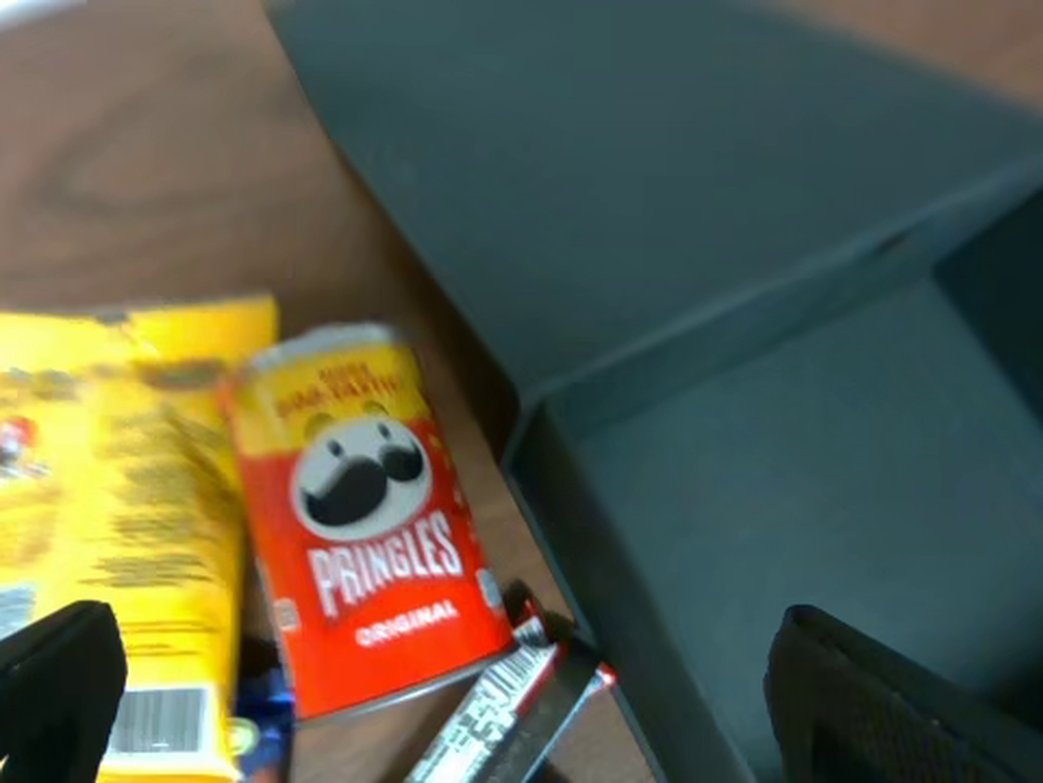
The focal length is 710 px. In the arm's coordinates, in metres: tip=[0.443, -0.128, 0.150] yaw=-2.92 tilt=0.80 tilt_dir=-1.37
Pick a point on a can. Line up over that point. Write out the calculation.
Can: at (387, 618)
Going straight down, the gripper lands at: (426, 641)
Offset right in the picture ≈ -0.010 m
Offset up in the picture ≈ 0.006 m
Picture right, in the arm's axes = (cos(yaw), sin(yaw)) = (cos(-2.92), sin(-2.92)) = (-0.976, -0.220)
Picture up, in the arm's axes = (-sin(yaw), cos(yaw)) = (0.220, -0.976)
Move = offset right · picture right + offset up · picture up = -0.010 · (-0.976, -0.220) + 0.006 · (0.220, -0.976) = (0.011, -0.004) m
Target = tip + move = (0.443, -0.128) + (0.011, -0.004) = (0.454, -0.132) m
Length of the move = √(0.011² + (-0.004)²) = 0.012 m
Lined up to begin with (within 0.02 m)? 0.012 < 0.02, so yes
